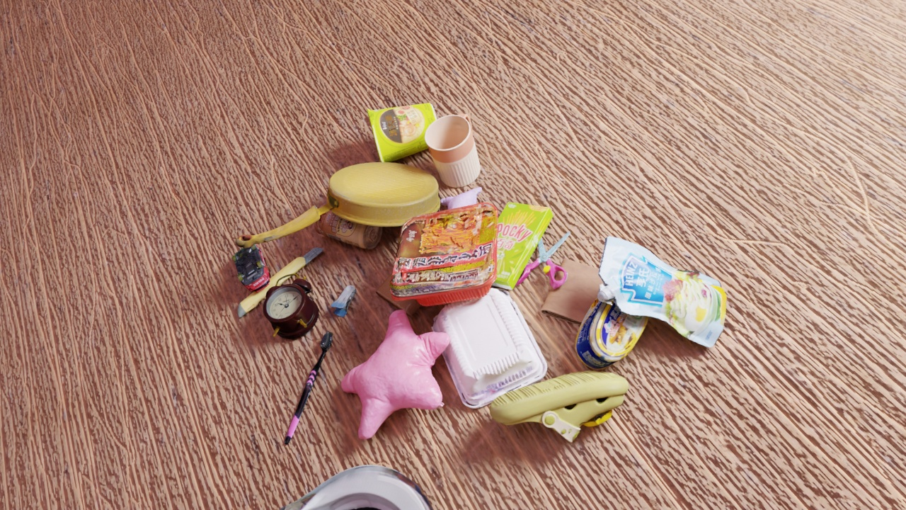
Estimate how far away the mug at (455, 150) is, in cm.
117.4
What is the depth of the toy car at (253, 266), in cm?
116.6
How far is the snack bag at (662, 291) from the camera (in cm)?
91.5
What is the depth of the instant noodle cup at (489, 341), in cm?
97.4
